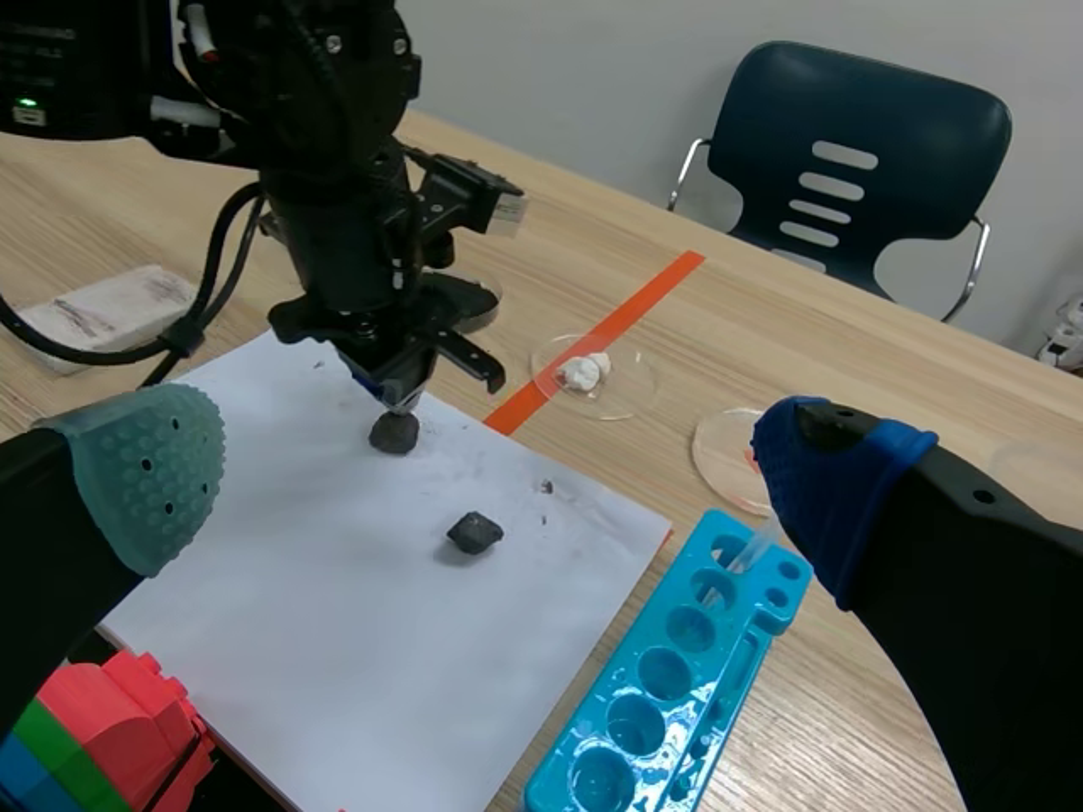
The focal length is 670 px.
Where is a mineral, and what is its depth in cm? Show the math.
Position in the image: (395, 433)
Edges: (369, 433), (417, 433)
Size in pixels = 417 - 369 = 48 px
True size ≈ 2.7 cm
Distance = focal length × true size / size in pixels = 670 × 2.7 / 48 = 37.7 cm
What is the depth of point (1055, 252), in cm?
110.6
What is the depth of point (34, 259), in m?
0.47
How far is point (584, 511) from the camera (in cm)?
38.0
